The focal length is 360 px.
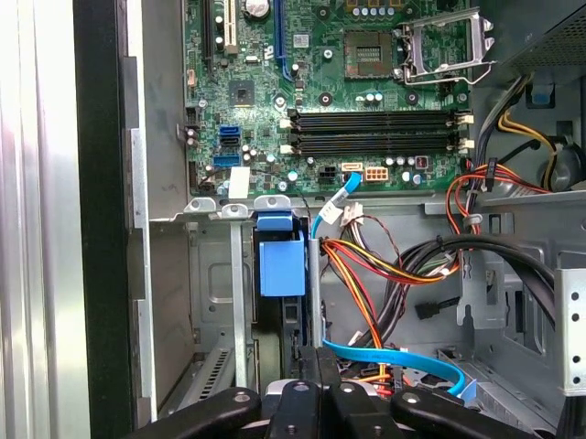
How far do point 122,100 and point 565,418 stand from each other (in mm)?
275

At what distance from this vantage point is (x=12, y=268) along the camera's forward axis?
1.078 ft

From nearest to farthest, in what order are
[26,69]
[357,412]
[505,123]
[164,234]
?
[357,412] → [164,234] → [505,123] → [26,69]

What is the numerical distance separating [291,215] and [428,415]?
0.331 feet

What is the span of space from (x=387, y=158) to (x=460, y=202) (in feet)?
0.245

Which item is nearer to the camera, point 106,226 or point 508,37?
point 106,226

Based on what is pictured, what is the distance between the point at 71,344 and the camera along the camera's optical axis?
1.086 feet

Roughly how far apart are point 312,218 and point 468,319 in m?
0.173

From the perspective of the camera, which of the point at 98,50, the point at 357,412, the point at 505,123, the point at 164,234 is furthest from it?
the point at 505,123

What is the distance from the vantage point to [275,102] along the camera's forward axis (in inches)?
12.32

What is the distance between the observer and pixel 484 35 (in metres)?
0.292

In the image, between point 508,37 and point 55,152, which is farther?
point 55,152

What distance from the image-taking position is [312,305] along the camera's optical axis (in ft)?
0.603

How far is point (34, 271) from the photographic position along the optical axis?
0.329 metres

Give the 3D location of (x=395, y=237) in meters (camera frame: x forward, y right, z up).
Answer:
(0.328, 0.092, -0.012)

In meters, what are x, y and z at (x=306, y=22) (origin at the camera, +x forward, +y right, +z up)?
(0.313, 0.011, 0.176)

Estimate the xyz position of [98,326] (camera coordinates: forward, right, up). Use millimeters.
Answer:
(156, -85, -45)

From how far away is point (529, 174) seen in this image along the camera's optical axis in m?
0.327

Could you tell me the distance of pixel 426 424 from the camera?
9.8 cm

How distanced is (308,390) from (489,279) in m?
0.220

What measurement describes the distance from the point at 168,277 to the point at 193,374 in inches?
3.13

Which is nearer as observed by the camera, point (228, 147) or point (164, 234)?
point (164, 234)

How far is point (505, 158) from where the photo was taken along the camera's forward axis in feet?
1.064
